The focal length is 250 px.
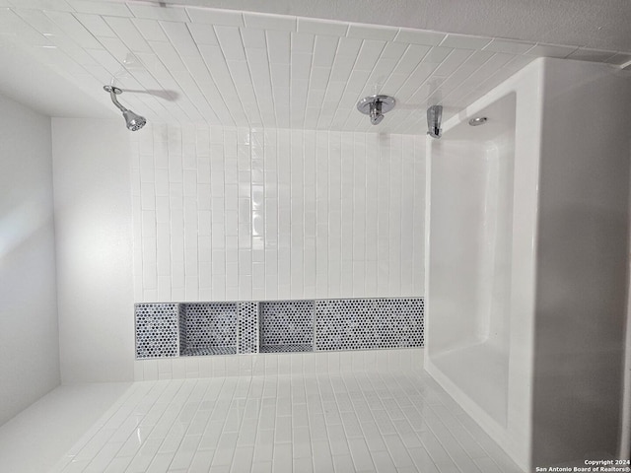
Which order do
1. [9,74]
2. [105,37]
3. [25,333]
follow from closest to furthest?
1. [105,37]
2. [9,74]
3. [25,333]

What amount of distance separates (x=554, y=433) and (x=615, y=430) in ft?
0.78

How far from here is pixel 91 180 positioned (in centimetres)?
129

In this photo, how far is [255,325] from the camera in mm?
1385

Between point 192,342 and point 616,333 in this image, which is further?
point 192,342

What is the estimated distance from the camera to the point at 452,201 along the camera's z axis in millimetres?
1458

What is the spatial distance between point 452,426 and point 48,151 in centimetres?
230

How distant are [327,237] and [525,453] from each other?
1136 millimetres

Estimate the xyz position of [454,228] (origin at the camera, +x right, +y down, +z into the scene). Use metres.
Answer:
(0.83, -0.05, 1.47)

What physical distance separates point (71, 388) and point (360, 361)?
154cm

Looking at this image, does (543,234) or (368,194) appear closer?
(543,234)

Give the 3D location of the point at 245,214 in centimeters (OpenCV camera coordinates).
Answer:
(-38, -12, 137)

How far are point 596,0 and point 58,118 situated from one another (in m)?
2.11

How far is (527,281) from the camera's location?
85 cm

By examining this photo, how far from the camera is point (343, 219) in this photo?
55.6 inches

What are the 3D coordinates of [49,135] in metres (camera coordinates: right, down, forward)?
(-1.35, -0.51, 1.25)

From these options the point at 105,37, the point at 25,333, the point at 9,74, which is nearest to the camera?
the point at 105,37

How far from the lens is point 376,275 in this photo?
56.7 inches

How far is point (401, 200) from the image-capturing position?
144 cm

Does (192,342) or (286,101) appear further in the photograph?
(192,342)

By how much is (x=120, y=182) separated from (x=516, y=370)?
1.96 m

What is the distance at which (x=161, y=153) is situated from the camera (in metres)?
1.32

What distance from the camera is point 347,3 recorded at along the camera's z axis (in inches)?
24.7
